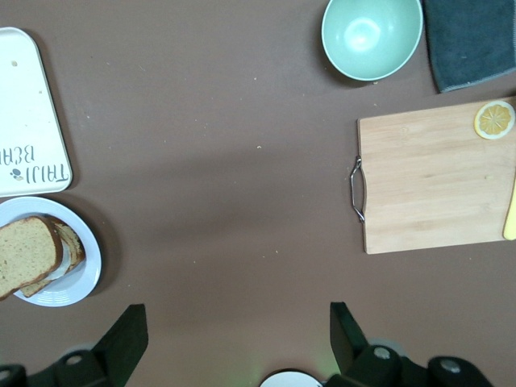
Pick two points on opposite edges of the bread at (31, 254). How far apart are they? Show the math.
Physical span ≈ 11.3 cm
Opposite edges: (31, 216), (31, 283)
Span in the image = 283 - 216 = 67 px
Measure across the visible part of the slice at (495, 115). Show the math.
Physical span ≈ 5.8 cm
Opposite edges: (495, 101), (495, 139)
Span in the image = 139 - 101 = 38 px
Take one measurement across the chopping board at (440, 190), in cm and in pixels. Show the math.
Physical span ≈ 23.6 cm
Opposite edges: (432, 108), (446, 245)
Span in the image = sqrt((446 - 432)^2 + (245 - 108)^2) = 138 px
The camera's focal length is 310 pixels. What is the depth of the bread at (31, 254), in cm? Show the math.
Distance from the camera = focal length * physical span / span in the image = 310 * 11.3 / 67 = 52.3 cm
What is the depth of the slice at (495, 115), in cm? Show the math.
Distance from the camera = focal length * physical span / span in the image = 310 * 5.8 / 38 = 47.3 cm
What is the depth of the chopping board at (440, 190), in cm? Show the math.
Distance from the camera = focal length * physical span / span in the image = 310 * 23.6 / 138 = 53.0 cm
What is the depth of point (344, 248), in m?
0.561
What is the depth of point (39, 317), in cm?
64.2
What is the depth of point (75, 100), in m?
0.513
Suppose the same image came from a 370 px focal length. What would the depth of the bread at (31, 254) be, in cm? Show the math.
Distance from the camera = focal length * physical span / span in the image = 370 * 11.3 / 67 = 62.4 cm
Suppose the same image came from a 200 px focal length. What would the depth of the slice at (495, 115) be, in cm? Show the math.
Distance from the camera = focal length * physical span / span in the image = 200 * 5.8 / 38 = 30.5 cm
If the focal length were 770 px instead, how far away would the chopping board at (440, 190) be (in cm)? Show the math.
Distance from the camera = focal length * physical span / span in the image = 770 * 23.6 / 138 = 131.7 cm
